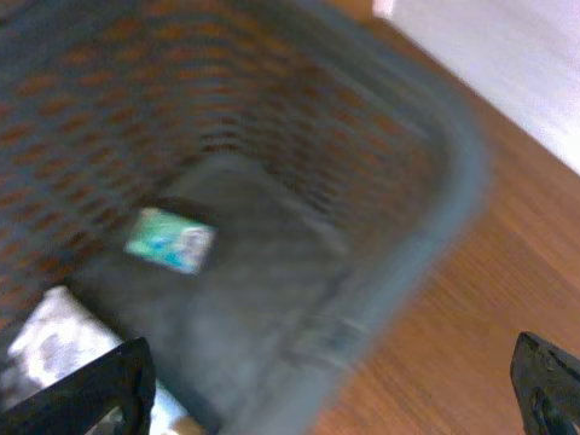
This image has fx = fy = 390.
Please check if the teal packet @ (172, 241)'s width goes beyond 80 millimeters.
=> no
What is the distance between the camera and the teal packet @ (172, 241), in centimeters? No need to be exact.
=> 44
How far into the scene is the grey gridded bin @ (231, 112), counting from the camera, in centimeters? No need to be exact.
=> 41
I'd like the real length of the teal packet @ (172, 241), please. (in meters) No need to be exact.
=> 0.09
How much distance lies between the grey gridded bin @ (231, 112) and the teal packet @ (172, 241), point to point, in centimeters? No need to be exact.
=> 16
